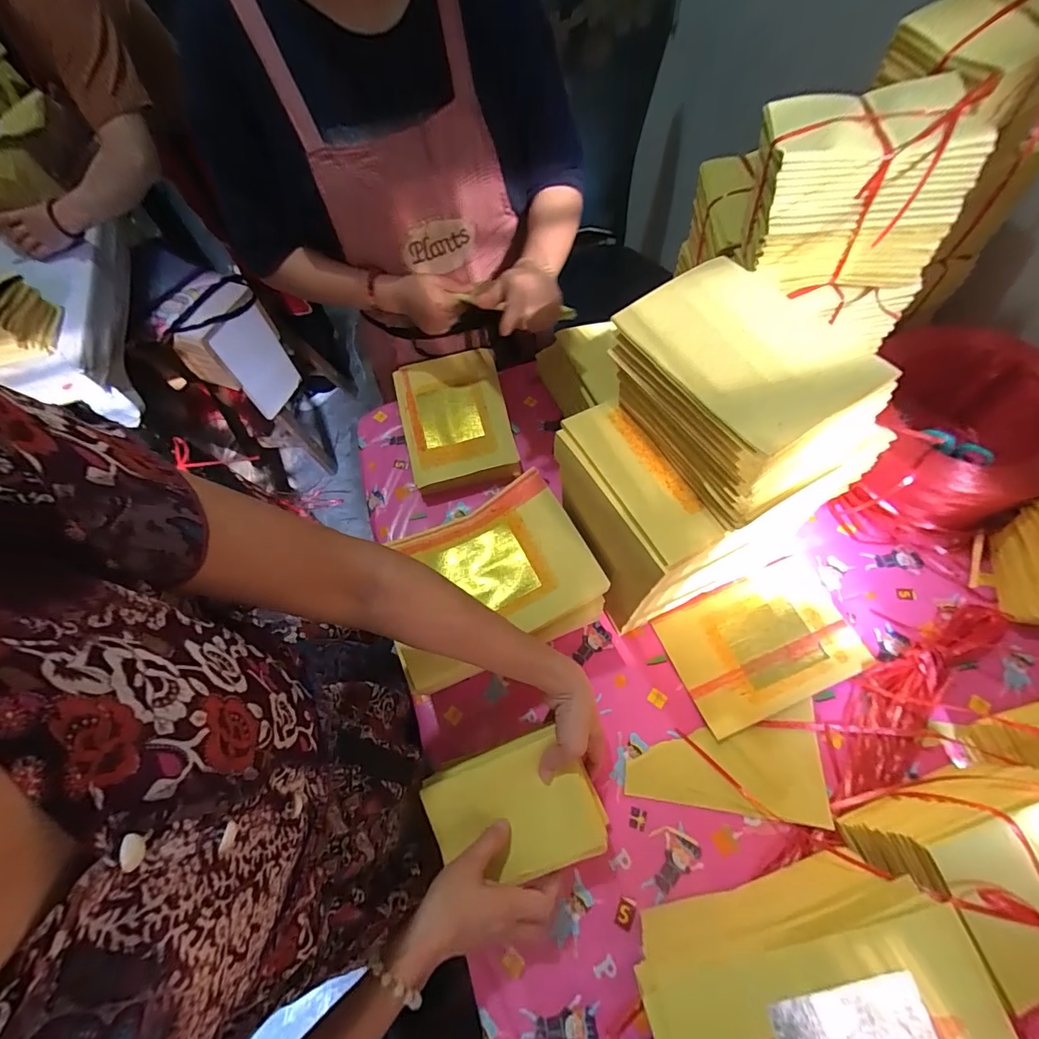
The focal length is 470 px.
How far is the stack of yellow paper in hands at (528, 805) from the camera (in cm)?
47.0
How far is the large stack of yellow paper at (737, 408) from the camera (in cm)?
36.1
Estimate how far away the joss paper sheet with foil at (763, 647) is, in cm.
61.5
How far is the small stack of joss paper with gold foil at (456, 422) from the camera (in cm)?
76.1
